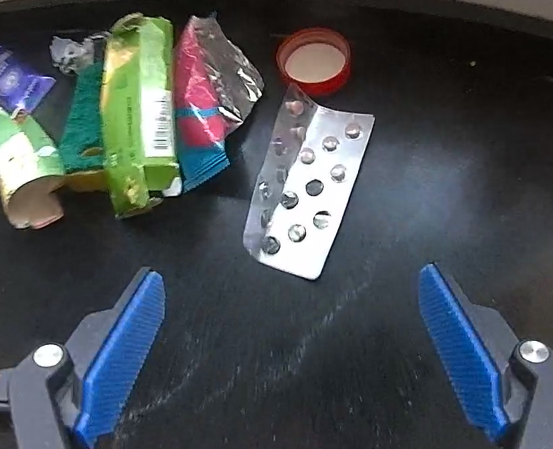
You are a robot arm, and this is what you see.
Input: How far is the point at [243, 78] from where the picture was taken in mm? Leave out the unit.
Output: 265
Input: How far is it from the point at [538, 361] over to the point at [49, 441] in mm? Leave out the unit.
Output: 94
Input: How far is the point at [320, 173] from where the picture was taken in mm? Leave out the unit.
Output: 247
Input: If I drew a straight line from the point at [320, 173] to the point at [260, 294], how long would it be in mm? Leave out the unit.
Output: 81
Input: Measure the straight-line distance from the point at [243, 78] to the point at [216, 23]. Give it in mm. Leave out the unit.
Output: 50
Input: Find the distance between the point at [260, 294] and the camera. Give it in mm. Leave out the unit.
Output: 234
